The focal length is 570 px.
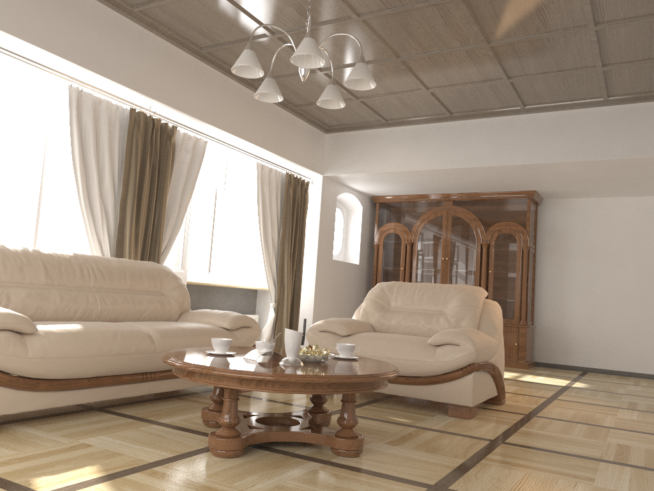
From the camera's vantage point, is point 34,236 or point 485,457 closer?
point 485,457

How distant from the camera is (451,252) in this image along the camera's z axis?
7872 mm

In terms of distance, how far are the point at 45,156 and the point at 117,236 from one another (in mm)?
814

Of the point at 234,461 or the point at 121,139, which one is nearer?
the point at 234,461

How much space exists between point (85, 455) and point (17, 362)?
586mm

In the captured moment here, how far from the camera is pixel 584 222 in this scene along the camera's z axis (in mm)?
7597

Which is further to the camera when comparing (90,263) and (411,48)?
(411,48)

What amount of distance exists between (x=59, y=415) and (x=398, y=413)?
6.53ft

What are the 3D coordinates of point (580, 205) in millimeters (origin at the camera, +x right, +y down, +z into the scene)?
(3421, -539, 7651)

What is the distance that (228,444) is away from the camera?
7.85ft

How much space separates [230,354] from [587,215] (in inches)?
248

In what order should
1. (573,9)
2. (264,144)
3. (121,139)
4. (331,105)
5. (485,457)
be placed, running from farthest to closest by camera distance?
(264,144) → (121,139) → (573,9) → (331,105) → (485,457)

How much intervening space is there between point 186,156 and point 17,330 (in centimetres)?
308

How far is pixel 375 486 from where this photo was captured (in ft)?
7.14

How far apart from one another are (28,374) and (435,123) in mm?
5251

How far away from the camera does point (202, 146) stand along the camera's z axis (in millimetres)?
5618

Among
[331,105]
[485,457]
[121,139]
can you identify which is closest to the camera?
[485,457]

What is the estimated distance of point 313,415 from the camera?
3.02 m

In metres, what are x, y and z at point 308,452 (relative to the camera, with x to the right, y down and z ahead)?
(-0.08, 0.94, 2.58)

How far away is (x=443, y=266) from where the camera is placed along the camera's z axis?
7907 millimetres

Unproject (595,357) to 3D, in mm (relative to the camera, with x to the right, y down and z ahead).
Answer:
(3483, 1446, 7346)

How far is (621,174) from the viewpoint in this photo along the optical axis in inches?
247

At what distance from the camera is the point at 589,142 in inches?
229
